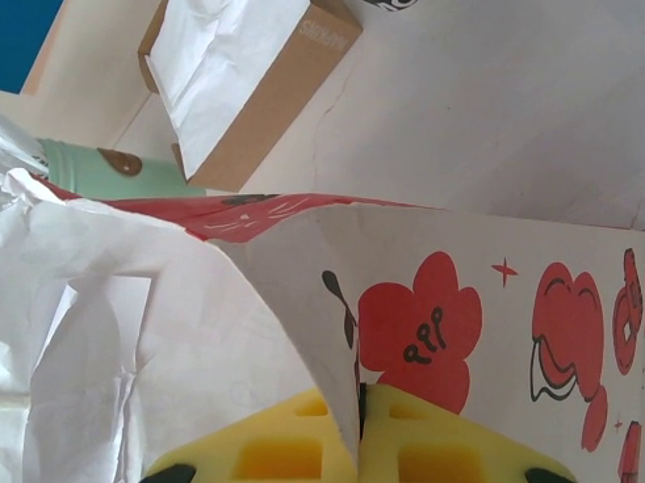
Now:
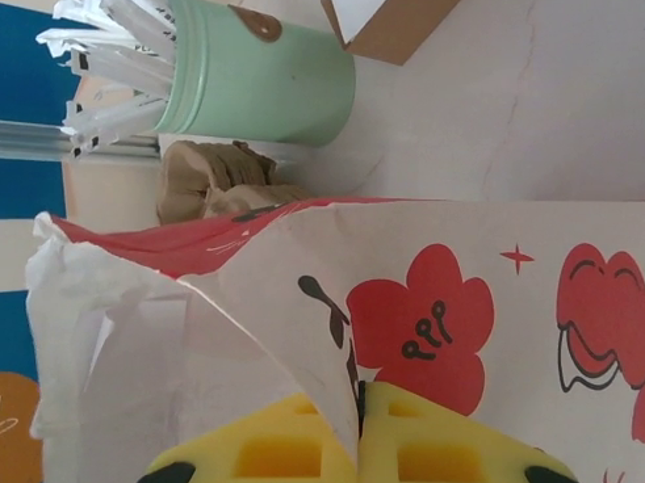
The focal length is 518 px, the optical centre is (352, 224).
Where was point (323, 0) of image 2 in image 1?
[173, 145]
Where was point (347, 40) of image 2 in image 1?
[188, 176]
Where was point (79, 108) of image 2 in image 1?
out of view
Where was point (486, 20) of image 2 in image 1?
[289, 162]
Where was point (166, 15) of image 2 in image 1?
[40, 160]
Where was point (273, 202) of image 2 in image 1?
hidden
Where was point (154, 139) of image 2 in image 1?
hidden
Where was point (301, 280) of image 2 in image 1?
moved
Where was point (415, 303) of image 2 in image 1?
moved
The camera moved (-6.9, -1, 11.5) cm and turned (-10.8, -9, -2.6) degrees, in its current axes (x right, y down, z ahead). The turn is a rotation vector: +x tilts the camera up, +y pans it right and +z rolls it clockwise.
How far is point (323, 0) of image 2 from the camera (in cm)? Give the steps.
Match in image 1: (173, 145)
Lens distortion: small
Without the rotation = (173, 145) rotated by (10.8, 9, 2.6) degrees = (260, 40)
Disparity in x = 260 - 323 = -63 px
Pixels from centre = 260 - 352 = -92 px
Depth = (focal length · move right - pixels from centre · move ahead) / disparity = (518 · (-6.9) - (-92) · 11.5) / (-63) = (-3574.2 - (-1058)) / (-63) = -2516.2 / (-63) = 39.9 cm
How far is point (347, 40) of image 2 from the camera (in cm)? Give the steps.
Match in image 1: (188, 176)
Lens distortion: small
Without the rotation = (188, 176) rotated by (10.8, 9, 2.6) degrees = (274, 72)
Disparity in x = 274 - 347 = -73 px
Pixels from centre = 274 - 352 = -78 px
Depth = (focal length · move right - pixels from centre · move ahead) / disparity = (518 · (-6.9) - (-78) · 11.5) / (-73) = (-3574.2 - (-897)) / (-73) = -2677.2 / (-73) = 36.7 cm
